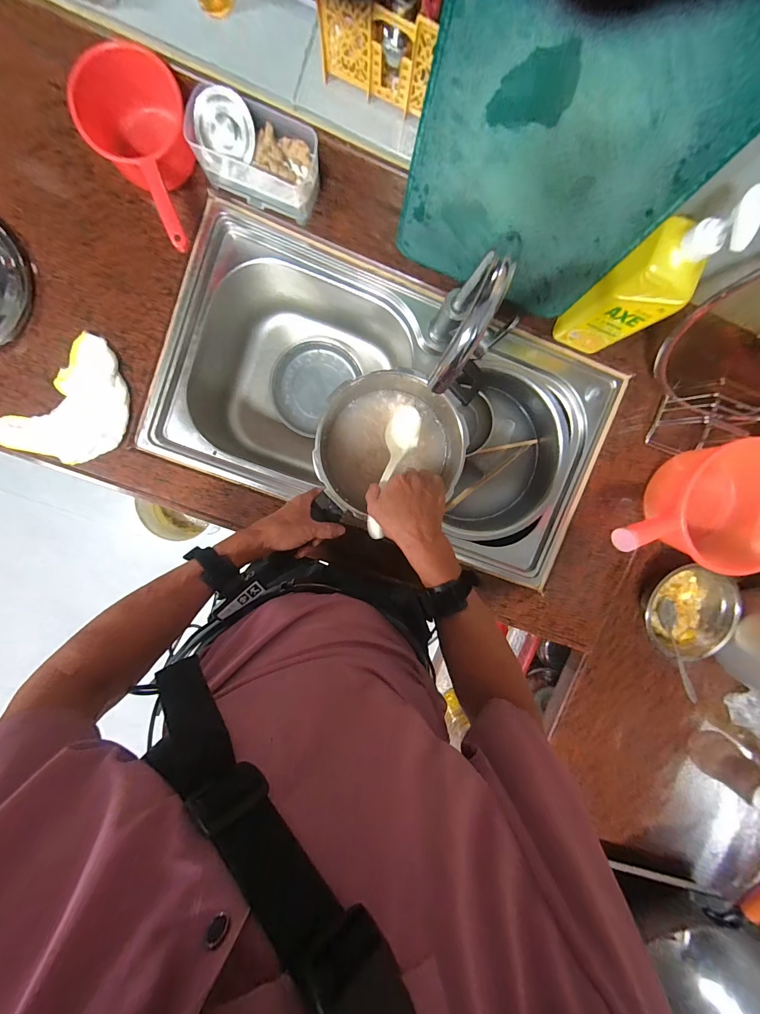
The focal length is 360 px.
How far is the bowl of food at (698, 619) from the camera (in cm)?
65.3
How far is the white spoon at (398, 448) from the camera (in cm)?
55.5
